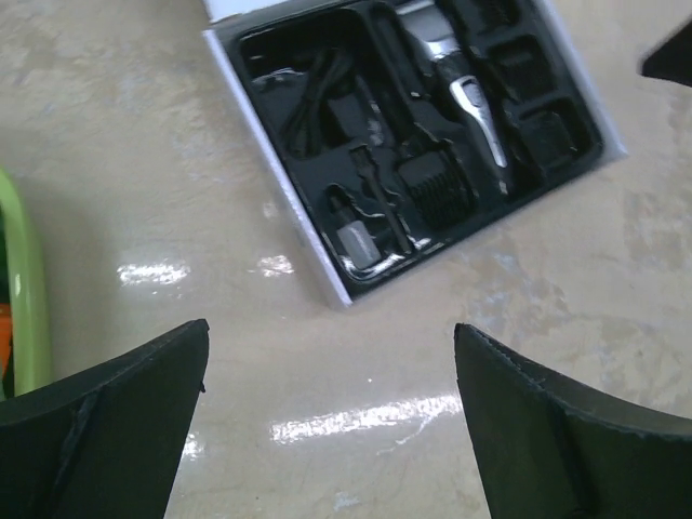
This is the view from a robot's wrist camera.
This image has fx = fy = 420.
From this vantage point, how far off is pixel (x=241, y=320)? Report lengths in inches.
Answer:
12.4 in
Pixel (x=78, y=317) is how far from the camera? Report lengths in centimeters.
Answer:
28.9 cm
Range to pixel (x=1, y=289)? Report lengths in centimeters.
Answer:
22.3 cm
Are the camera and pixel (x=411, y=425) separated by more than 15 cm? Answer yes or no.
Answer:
Yes
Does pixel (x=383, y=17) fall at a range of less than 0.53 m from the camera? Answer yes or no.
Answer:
Yes
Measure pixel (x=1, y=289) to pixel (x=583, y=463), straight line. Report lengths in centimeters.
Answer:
27.4 cm
